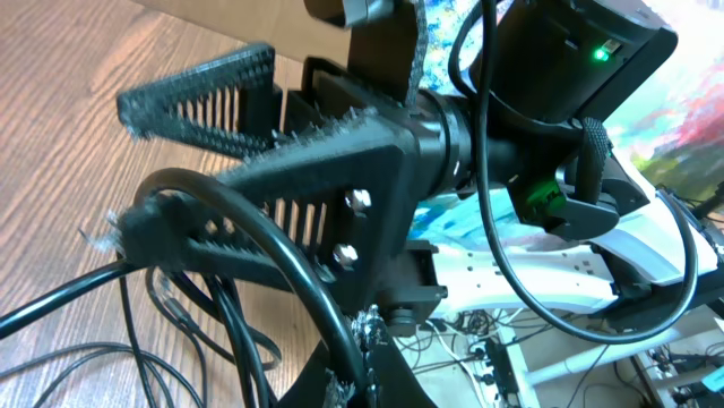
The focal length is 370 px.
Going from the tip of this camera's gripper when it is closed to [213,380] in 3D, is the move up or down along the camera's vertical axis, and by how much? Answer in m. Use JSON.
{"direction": "down", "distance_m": 0.145}

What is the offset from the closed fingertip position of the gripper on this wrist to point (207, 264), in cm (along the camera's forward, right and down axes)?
(0.8, -4.3, -1.7)

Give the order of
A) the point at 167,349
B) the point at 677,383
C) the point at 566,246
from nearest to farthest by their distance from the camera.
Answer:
the point at 167,349 < the point at 566,246 < the point at 677,383

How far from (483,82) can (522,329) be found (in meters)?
1.76

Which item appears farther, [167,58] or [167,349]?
[167,58]

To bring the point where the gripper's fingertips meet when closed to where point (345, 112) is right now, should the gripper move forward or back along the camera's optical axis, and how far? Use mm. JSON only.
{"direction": "forward", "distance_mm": 60}

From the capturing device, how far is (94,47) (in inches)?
22.06

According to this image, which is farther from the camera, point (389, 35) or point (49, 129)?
point (49, 129)

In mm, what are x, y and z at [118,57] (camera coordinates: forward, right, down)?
(569, -383, -231)

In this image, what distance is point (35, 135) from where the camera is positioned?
17.38 inches

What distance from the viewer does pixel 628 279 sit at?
14.72 inches

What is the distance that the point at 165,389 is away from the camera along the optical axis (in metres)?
0.35

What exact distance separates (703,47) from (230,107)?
1044 millimetres

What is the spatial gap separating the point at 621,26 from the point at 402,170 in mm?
118

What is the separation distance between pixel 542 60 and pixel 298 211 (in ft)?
0.42

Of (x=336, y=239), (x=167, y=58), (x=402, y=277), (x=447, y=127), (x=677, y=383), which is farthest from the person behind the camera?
(x=677, y=383)

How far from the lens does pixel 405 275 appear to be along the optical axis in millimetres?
346

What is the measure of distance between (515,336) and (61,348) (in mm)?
1672

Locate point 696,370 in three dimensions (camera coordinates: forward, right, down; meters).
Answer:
(2.029, 1.853, 0.917)

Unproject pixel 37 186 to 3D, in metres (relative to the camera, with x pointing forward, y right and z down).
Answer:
(0.409, -0.366, -0.021)

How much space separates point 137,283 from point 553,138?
16.46 inches

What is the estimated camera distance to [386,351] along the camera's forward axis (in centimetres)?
7.2

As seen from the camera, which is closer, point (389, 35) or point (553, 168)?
point (389, 35)

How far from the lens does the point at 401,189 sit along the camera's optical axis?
0.11m

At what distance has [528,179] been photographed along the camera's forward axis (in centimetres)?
21.9

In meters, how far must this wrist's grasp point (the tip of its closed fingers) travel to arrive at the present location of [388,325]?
0.25

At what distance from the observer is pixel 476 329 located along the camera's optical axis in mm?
1543
